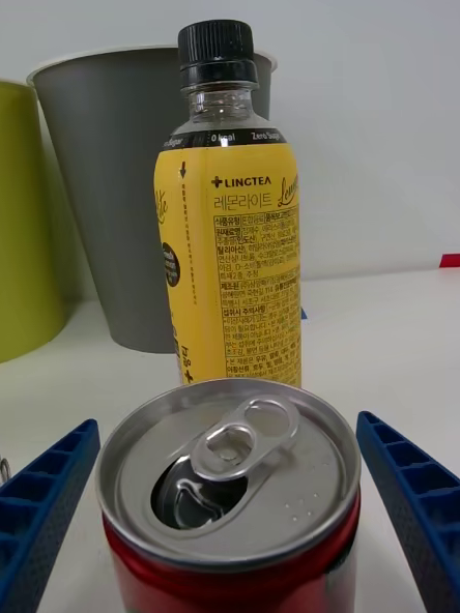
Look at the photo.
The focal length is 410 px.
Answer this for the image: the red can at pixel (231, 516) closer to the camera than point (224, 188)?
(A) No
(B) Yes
(B) Yes
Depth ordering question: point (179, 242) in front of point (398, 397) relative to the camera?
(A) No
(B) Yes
(B) Yes
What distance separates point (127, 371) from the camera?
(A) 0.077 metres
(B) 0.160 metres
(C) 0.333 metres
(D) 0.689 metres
(C) 0.333 metres
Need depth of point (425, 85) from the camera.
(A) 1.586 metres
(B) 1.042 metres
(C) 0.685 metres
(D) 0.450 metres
(D) 0.450 metres
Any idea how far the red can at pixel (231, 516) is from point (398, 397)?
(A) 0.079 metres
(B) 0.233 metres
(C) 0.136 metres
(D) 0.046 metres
(B) 0.233 metres
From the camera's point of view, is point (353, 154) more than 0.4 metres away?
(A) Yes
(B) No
(A) Yes
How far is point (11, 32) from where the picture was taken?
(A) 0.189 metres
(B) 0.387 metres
(B) 0.387 metres
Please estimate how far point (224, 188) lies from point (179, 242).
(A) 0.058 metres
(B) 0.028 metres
(B) 0.028 metres
